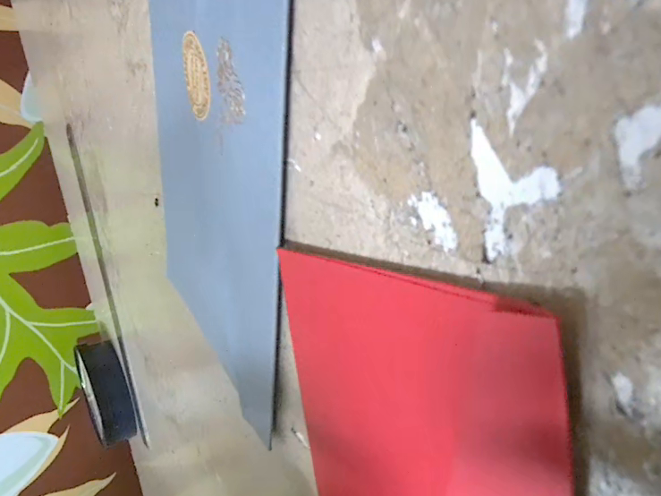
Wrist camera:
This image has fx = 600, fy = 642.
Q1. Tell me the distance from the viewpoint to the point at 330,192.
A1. 15.6 centimeters

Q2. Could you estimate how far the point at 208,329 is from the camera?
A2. 26.9 centimeters

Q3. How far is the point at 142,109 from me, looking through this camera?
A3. 29.3 centimeters

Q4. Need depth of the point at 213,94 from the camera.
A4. 20.2 centimeters

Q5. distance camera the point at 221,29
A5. 18.6 centimeters

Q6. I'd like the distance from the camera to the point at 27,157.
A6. 61.5 centimeters

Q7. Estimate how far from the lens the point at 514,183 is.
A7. 9.7 centimeters

